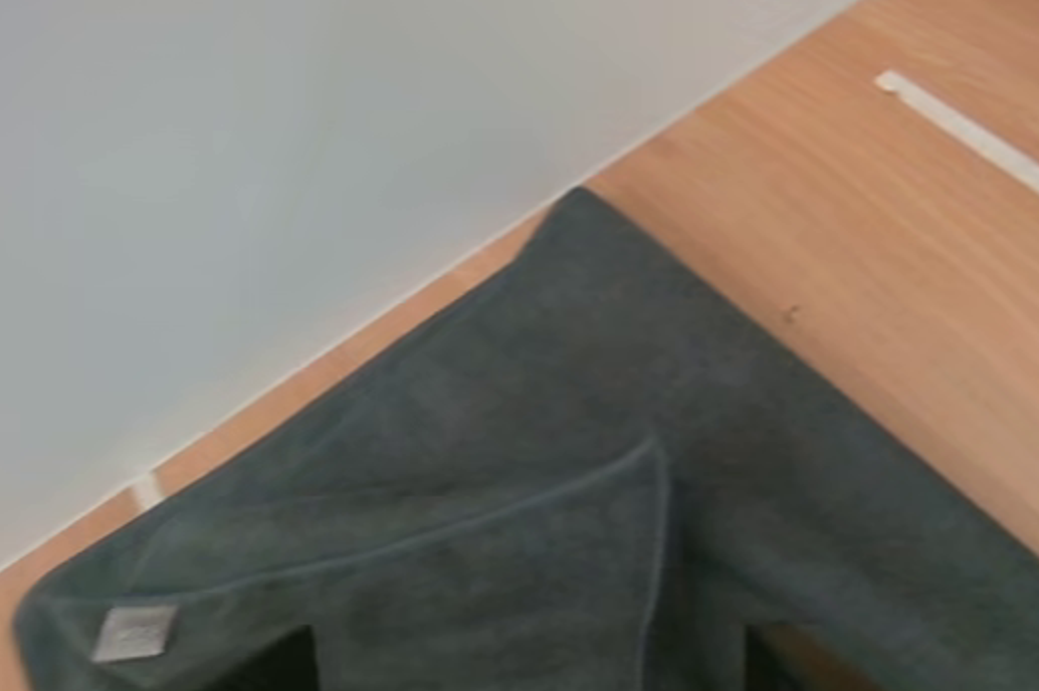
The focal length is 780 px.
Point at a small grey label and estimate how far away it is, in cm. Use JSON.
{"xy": [137, 629], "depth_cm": 35.8}
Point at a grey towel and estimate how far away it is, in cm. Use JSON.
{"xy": [525, 575], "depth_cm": 32.4}
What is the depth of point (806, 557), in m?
0.298
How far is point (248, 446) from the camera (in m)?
0.391
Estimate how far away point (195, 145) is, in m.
0.314
